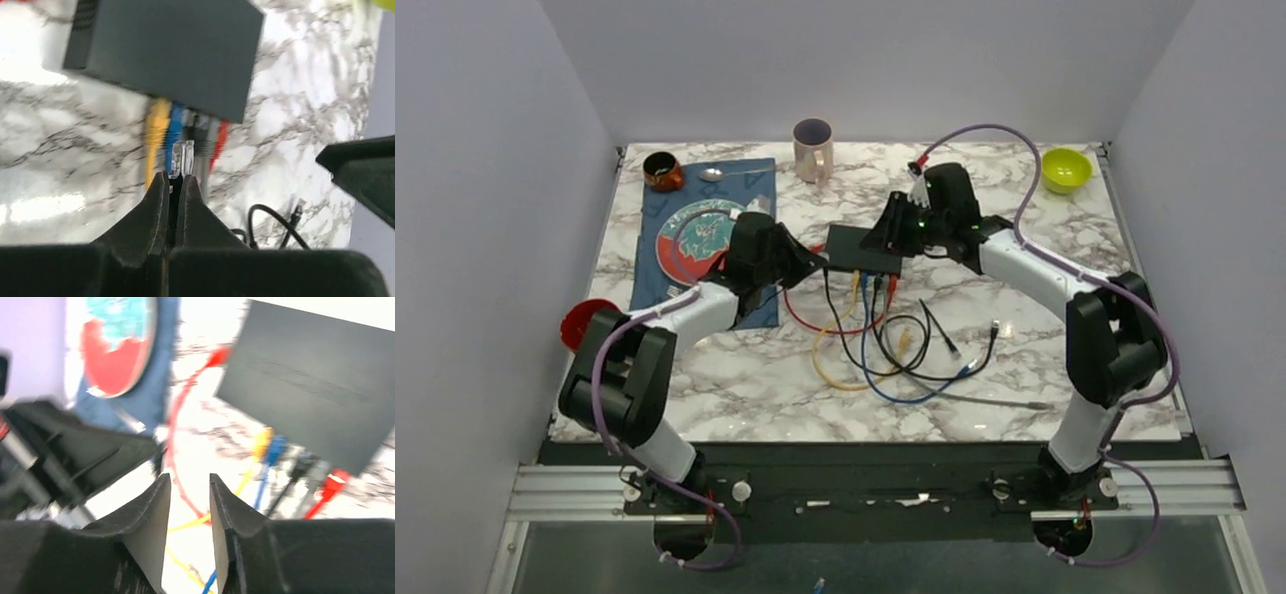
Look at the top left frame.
Euclidean the grey plug located at (200, 128)–point (6, 193): 14.0cm.
the red plug located at (218, 146) camera range: 29.9cm.
the grey plug located at (200, 128) depth (from camera): 27.1cm.
